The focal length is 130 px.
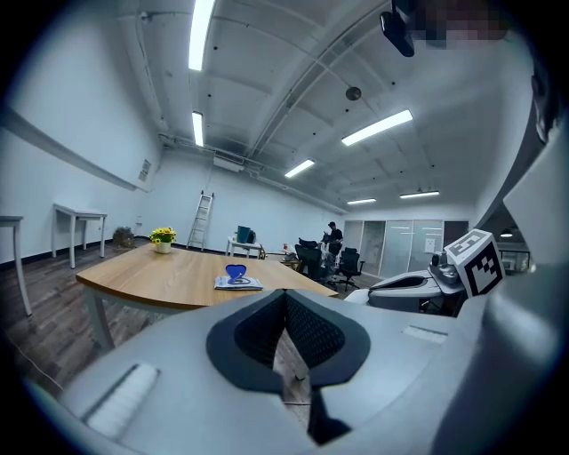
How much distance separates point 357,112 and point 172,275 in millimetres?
3601

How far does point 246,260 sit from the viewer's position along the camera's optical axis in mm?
1137

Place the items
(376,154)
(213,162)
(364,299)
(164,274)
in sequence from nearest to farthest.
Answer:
(364,299)
(164,274)
(376,154)
(213,162)

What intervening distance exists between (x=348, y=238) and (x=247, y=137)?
236.37 inches

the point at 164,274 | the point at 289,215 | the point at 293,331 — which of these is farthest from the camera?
the point at 289,215

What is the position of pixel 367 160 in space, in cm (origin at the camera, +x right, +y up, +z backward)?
(264.6, 198.5, -358.7)

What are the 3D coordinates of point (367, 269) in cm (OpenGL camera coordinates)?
(353.7, -195.3, -493.4)

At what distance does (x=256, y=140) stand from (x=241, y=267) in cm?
378.0

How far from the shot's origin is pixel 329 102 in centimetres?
202.4

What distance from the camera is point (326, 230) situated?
6.322 metres

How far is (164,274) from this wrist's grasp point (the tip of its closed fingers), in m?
0.683

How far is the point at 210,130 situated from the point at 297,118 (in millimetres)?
2361

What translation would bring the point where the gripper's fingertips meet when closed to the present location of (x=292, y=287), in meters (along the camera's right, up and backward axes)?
(0.041, -0.309, -0.603)

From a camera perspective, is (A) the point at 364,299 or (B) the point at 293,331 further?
(A) the point at 364,299

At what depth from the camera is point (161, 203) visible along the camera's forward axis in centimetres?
325.0

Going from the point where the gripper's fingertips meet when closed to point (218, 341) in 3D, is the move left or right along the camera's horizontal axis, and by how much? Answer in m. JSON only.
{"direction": "left", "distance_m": 0.037}

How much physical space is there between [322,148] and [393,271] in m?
5.025

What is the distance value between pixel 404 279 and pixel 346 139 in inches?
102.17

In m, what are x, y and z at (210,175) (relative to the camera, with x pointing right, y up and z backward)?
(-2.433, 1.598, -4.011)

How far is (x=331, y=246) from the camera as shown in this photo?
2.660m

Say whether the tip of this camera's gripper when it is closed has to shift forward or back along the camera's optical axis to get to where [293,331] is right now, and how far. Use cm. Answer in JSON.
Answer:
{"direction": "back", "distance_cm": 2.3}

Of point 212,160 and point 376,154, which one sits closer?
point 376,154

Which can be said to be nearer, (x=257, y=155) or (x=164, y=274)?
(x=164, y=274)

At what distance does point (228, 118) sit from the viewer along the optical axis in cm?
259.1

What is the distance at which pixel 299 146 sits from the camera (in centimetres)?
363.9

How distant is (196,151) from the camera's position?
374.3cm

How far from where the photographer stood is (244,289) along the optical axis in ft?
1.846
